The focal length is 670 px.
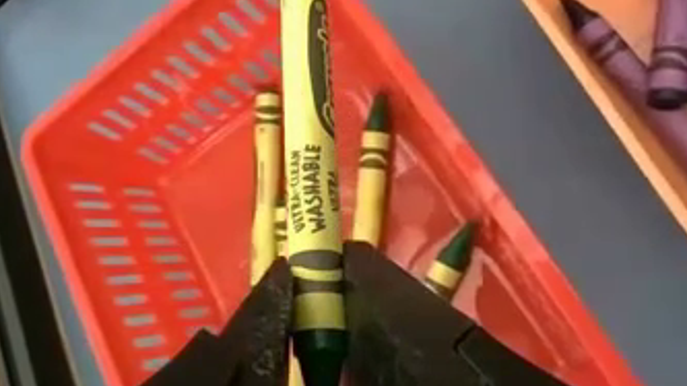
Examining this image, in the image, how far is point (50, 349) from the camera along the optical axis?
0.25 meters

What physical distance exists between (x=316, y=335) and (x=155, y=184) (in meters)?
0.17

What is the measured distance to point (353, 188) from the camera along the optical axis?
0.733 ft

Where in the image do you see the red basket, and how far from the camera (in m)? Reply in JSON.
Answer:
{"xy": [126, 174], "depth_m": 0.231}

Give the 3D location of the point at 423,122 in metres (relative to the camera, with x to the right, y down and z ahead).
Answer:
(0.019, -0.017, 0.167)

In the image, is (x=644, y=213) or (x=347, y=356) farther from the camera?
(x=644, y=213)

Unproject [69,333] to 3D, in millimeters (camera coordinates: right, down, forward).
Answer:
(-111, 57, 258)

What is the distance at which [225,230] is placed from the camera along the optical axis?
9.31 inches

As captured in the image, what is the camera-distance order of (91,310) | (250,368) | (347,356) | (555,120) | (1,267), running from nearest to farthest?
(250,368) < (347,356) < (91,310) < (555,120) < (1,267)

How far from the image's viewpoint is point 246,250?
0.23 metres

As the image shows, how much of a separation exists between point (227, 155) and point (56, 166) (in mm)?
61

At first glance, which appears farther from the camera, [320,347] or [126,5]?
[126,5]

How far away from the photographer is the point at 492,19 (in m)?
0.22

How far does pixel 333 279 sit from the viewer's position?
0.09 metres

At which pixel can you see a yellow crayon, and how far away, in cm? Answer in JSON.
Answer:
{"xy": [310, 135], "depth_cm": 10.3}

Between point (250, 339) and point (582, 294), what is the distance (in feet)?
0.49

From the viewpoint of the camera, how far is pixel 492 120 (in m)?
0.21

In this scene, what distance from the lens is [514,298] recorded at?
201mm

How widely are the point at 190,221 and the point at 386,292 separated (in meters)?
0.17
